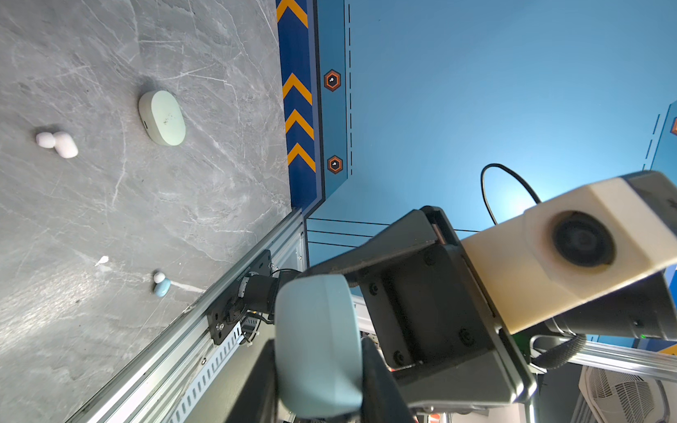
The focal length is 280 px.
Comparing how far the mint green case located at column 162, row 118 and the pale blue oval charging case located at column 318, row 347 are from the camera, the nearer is the pale blue oval charging case.
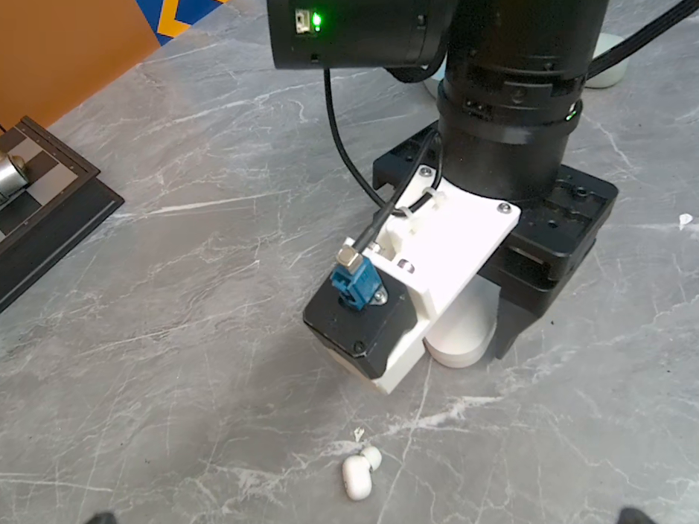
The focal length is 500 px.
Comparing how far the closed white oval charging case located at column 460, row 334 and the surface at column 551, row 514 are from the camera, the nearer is the surface at column 551, row 514.
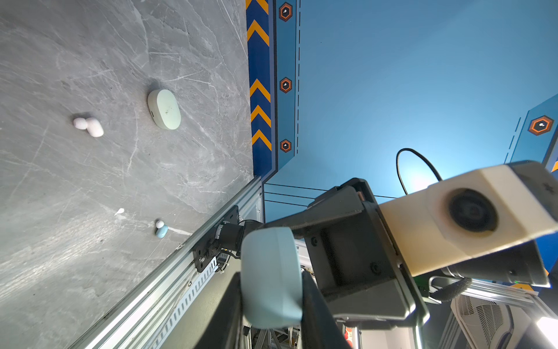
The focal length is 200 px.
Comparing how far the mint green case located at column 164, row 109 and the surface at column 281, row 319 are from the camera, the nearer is the surface at column 281, row 319.
